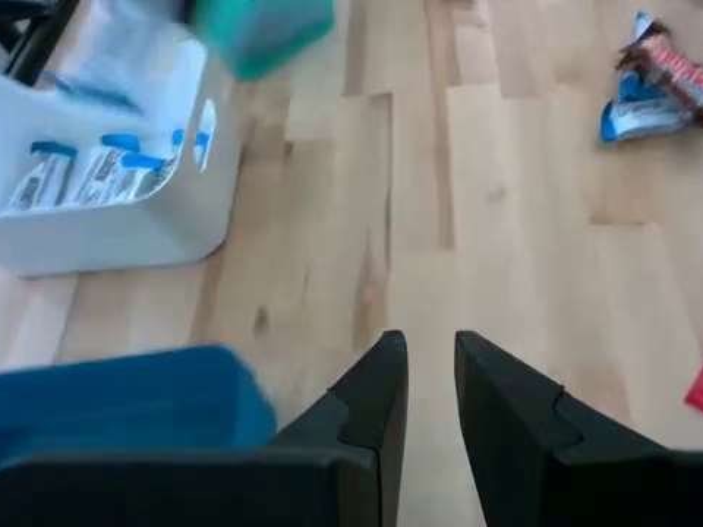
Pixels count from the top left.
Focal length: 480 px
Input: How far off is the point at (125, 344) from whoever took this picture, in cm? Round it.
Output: About 33 cm
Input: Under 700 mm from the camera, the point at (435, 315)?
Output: Yes
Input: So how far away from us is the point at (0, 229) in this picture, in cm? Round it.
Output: About 30 cm
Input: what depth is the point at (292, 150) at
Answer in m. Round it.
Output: About 0.38 m
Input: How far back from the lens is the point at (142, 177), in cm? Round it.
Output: About 38 cm
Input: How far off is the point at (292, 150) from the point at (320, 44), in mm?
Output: About 127 mm
